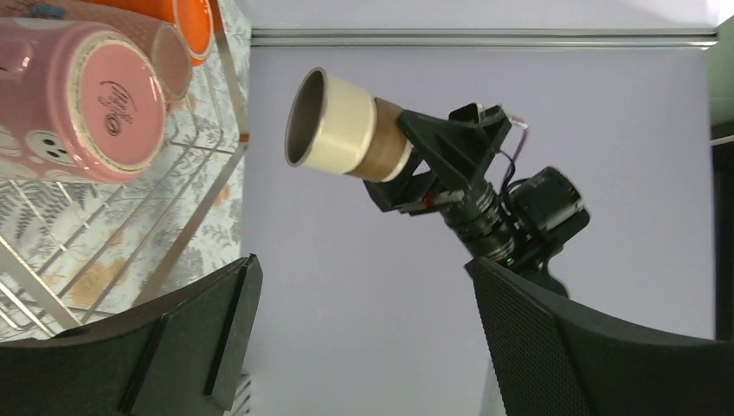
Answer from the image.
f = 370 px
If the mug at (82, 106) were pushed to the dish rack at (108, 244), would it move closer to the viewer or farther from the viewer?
farther
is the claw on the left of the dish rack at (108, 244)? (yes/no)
No.
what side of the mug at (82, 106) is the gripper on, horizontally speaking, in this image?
right
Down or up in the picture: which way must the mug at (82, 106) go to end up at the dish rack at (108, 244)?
down
